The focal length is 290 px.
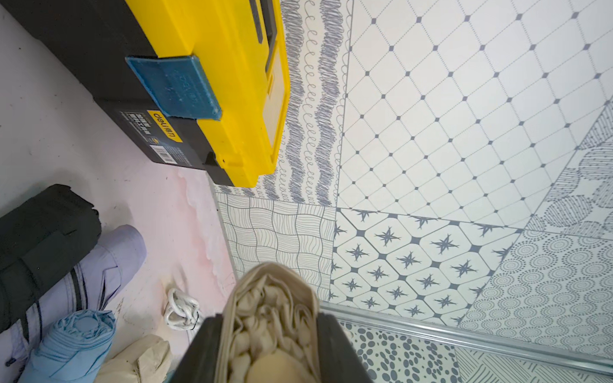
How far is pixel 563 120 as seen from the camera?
45.9 centimetres

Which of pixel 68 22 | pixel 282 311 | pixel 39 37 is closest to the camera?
pixel 282 311

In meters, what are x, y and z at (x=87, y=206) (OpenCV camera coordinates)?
(-0.198, 0.013, 0.240)

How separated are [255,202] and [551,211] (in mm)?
547

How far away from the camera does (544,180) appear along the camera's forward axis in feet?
1.741

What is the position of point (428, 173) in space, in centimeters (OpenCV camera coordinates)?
(21.2, -3.2, 54.9)

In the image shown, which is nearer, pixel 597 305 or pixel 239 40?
pixel 239 40

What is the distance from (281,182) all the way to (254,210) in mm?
116

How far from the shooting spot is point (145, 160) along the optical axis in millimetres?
375

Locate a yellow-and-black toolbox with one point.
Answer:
(201, 6)

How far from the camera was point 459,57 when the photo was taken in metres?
0.415

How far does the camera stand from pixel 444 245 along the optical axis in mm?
666

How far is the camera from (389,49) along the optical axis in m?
0.417

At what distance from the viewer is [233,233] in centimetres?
75.8

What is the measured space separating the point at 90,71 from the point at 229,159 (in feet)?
0.493

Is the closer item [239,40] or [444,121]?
[239,40]

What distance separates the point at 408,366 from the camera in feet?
2.714

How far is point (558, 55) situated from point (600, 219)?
1.019 feet
